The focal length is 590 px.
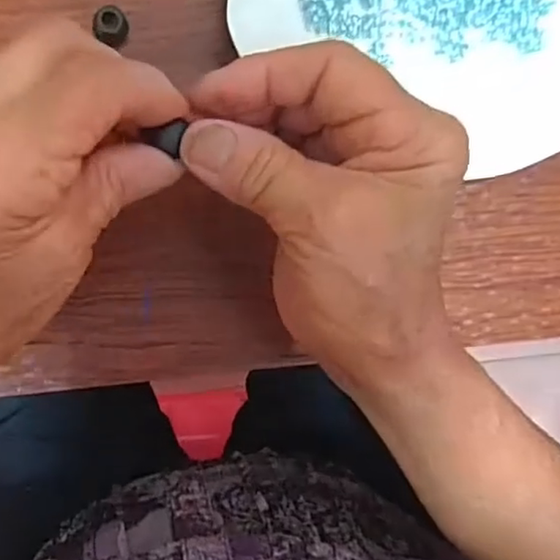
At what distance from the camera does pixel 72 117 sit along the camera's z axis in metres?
0.144

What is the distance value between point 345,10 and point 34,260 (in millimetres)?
196

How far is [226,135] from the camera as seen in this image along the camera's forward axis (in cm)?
19.3

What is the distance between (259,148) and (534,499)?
0.181 metres

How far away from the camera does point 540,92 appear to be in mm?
292

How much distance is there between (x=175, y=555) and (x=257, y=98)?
0.209 meters

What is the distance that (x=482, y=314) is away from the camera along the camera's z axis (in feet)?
1.012

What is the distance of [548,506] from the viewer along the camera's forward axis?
26.4 cm

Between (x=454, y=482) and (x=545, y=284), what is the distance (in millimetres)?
118

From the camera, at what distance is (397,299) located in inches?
7.54

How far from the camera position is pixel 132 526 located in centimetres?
31.0

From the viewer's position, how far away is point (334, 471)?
39.3 centimetres

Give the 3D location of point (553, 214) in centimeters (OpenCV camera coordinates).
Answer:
(12.4, -3.0, 31.9)

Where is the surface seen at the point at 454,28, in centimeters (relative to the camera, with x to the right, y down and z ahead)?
(7.3, -11.3, 29.3)

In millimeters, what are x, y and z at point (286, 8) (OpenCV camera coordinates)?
(-1, -119, 269)

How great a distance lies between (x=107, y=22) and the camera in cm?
25.4
